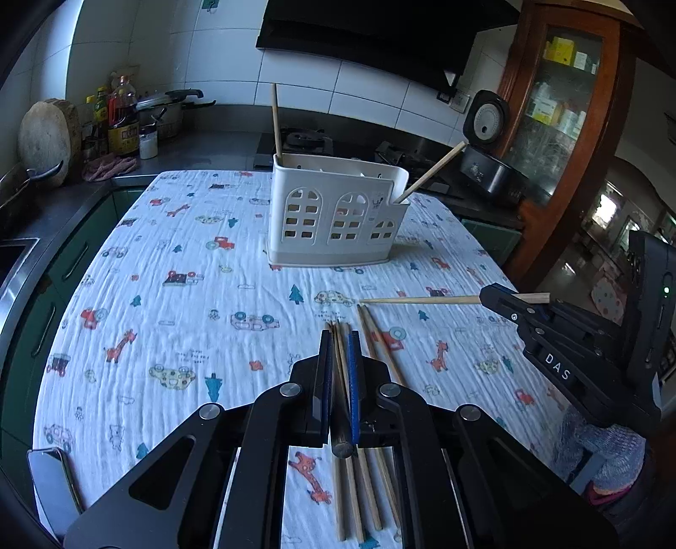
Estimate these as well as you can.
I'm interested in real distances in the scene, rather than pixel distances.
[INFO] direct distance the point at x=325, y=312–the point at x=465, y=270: 0.309 m
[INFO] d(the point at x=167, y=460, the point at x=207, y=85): 1.218 m
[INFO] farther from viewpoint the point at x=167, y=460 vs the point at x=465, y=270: The point at x=465, y=270
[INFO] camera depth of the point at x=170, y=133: 0.722 m
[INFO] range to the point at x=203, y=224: 0.392 m
